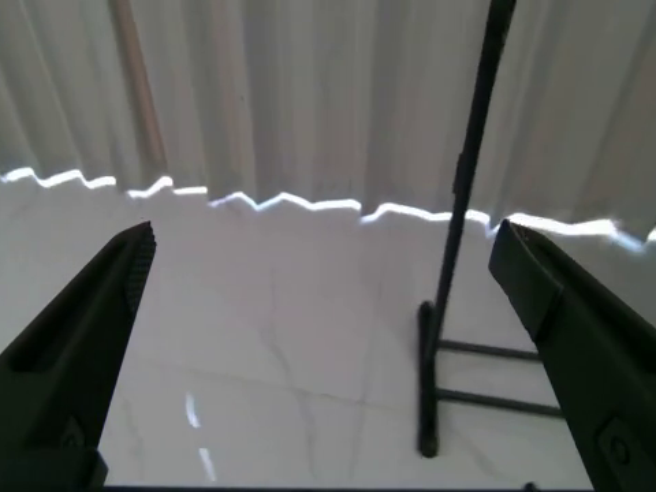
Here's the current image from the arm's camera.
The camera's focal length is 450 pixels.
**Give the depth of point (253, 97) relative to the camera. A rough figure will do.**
Maybe 138 centimeters.

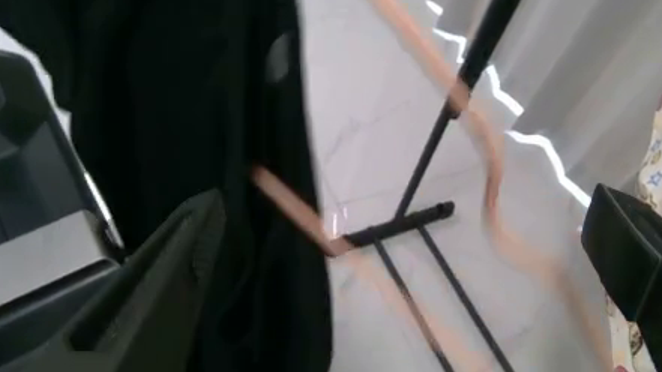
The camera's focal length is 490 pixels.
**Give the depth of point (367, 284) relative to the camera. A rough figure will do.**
Maybe 125 centimeters.

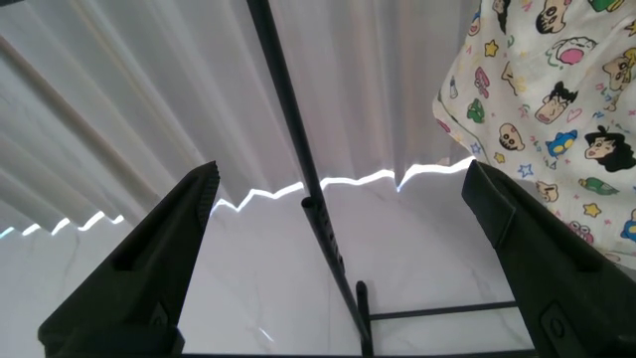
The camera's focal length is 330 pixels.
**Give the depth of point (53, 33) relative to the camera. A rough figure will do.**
Maybe 96 centimeters.

